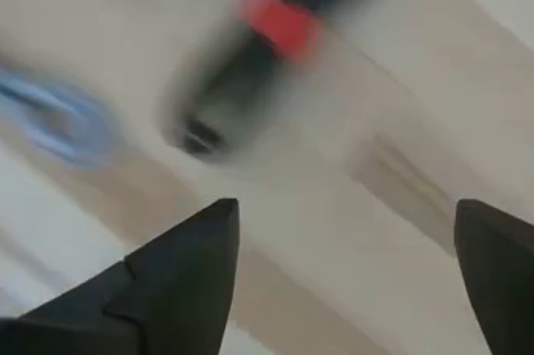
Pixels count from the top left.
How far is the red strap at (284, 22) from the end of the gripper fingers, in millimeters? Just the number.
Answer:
99
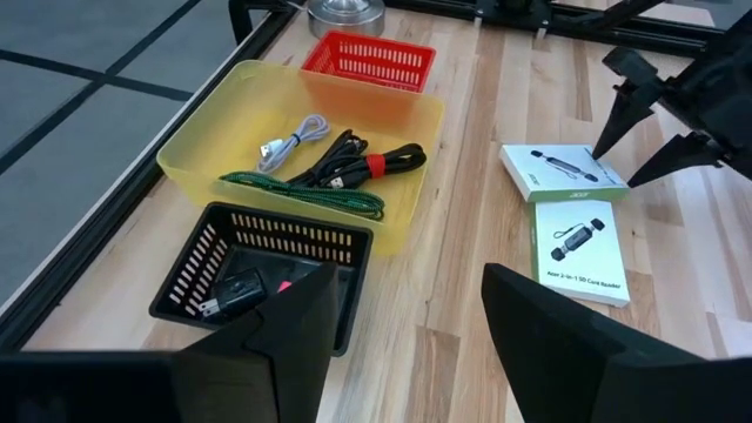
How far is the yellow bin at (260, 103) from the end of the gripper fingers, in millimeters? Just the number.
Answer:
443
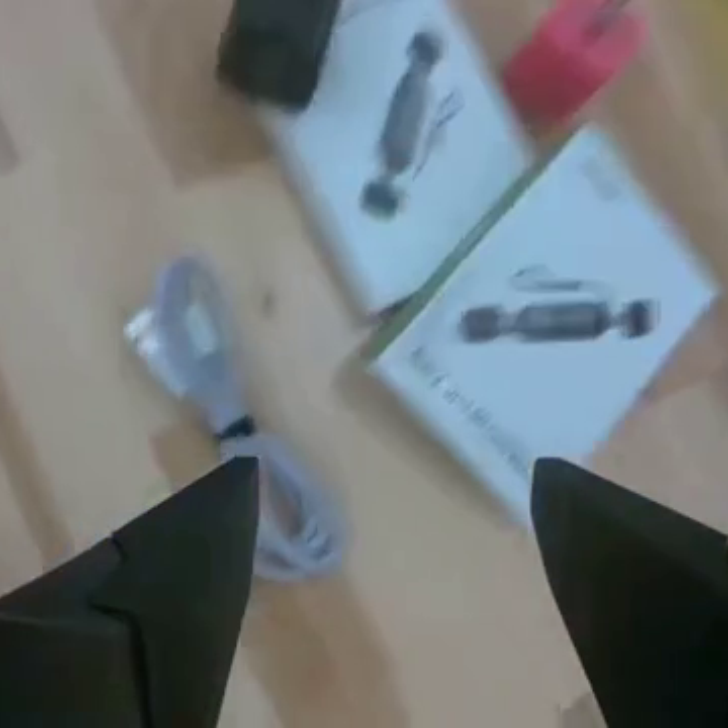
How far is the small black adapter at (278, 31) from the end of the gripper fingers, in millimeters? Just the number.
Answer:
150
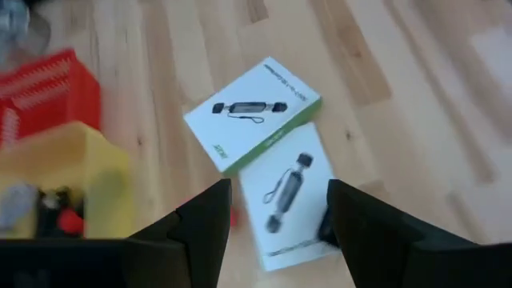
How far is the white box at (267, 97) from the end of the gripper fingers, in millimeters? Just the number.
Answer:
161
